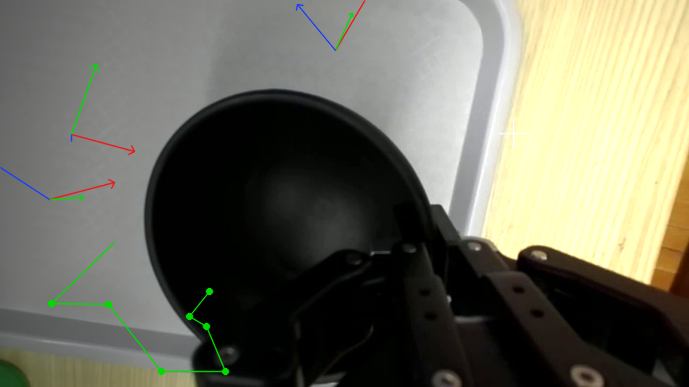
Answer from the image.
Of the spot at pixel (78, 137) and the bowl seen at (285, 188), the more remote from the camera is the spot at pixel (78, 137).
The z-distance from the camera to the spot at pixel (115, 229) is 281 mm.
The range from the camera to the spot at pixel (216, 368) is 82 mm.
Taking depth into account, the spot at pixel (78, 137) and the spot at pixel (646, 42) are 386 mm apart.
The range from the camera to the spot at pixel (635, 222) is 279 mm.
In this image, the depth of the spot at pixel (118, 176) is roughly 275 mm.
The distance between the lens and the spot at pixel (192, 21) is 257 mm.
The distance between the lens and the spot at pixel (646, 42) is 258 mm.
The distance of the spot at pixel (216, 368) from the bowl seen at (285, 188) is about 131 mm.
